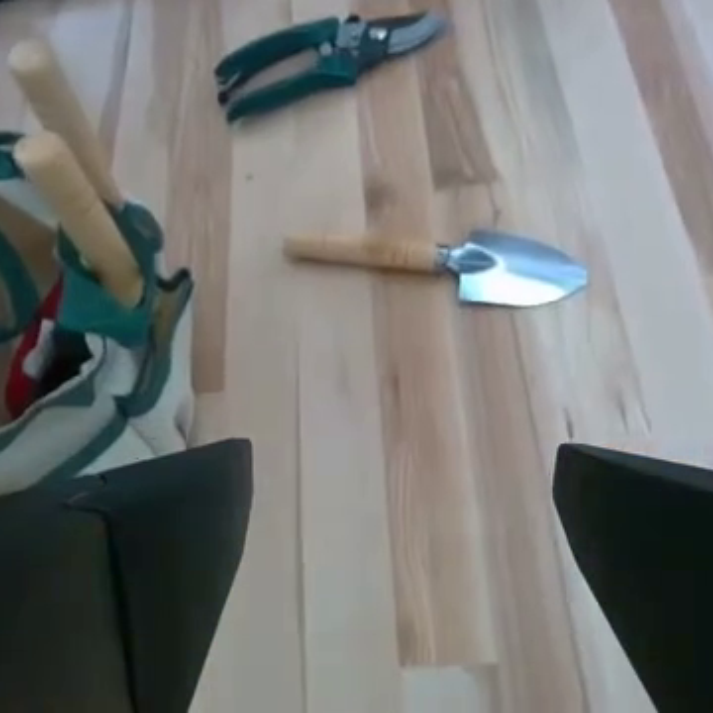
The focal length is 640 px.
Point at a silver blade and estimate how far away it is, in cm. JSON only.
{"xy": [517, 274], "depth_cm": 35.1}
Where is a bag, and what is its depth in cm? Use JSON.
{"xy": [38, 373], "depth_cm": 27.2}
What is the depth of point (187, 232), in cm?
41.4
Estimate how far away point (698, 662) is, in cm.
7.6
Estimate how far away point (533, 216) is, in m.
0.37
